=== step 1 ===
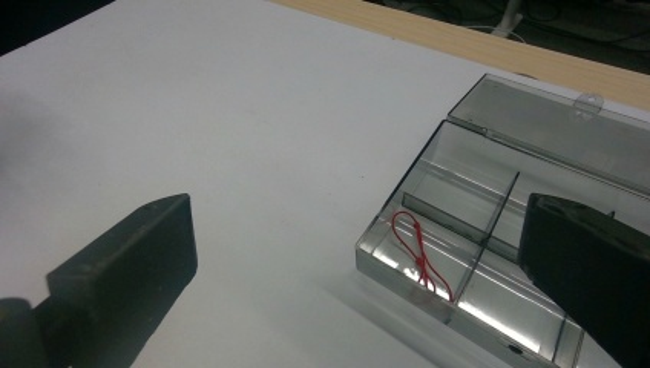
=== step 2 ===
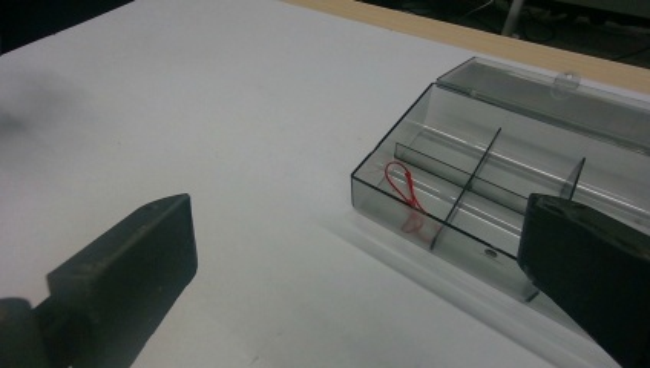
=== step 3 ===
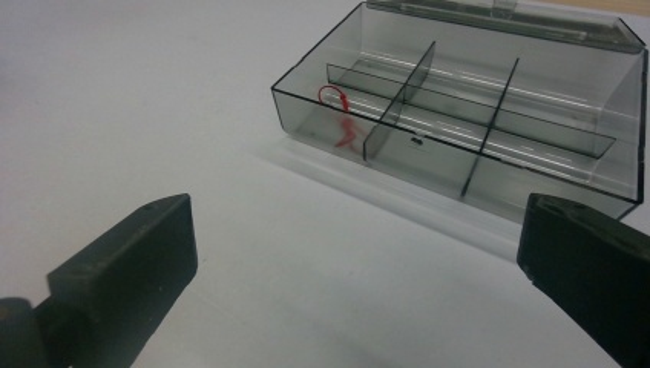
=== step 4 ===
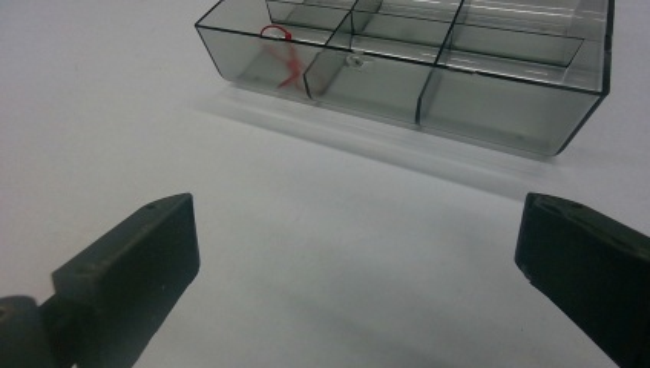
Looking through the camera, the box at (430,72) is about 133 millimetres away.
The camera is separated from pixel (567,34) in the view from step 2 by 1592 millimetres.
